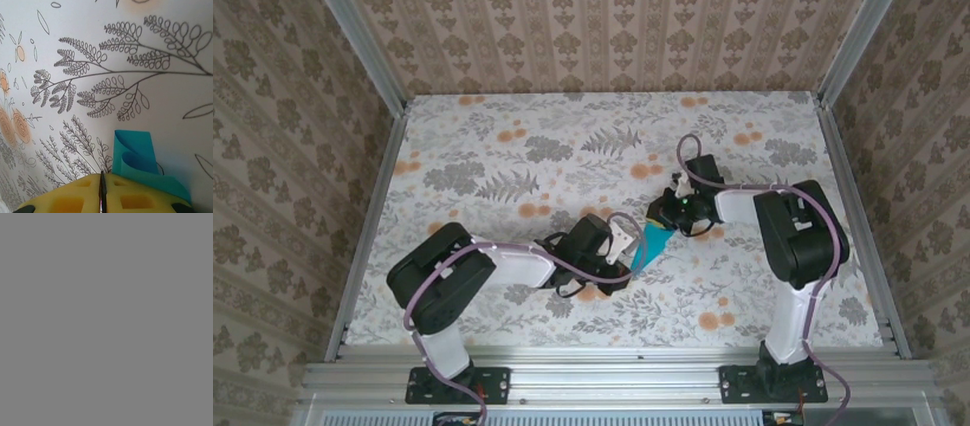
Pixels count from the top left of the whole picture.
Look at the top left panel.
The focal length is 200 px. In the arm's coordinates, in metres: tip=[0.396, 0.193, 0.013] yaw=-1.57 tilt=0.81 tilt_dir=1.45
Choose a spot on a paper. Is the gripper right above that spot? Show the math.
Paper: at (137, 154)
Going straight down, the gripper lands at: (105, 179)
Error right in the image ≈ 0.018 m
Error up in the image ≈ 0.023 m
Image right, in the arm's axes = (cos(yaw), sin(yaw)) = (cos(-1.57), sin(-1.57)) = (0.001, -1.000)
Image up, in the arm's axes = (-sin(yaw), cos(yaw)) = (1.000, 0.001)
Move = error right × image right + error up × image up = 0.018 × (0.001, -1.000) + 0.023 × (1.000, 0.001) = (0.023, -0.018) m
Goal = tip + move = (0.396, 0.193) + (0.023, -0.018) = (0.419, 0.175) m
Length of the move = √(0.023² + (-0.018)²) = 0.029 m
Lined up (within 0.02 m)? 0.029 ≥ 0.02, so no
